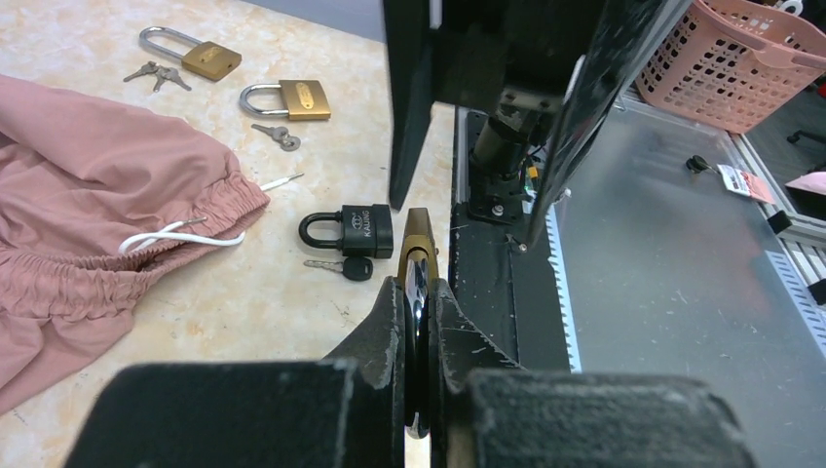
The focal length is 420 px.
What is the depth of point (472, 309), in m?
0.410
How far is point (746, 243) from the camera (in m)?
0.600
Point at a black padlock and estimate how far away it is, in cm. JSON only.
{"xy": [365, 241], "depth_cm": 39.6}
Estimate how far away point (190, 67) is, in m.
0.503
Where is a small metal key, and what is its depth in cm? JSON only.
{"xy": [356, 265], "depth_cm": 40.1}
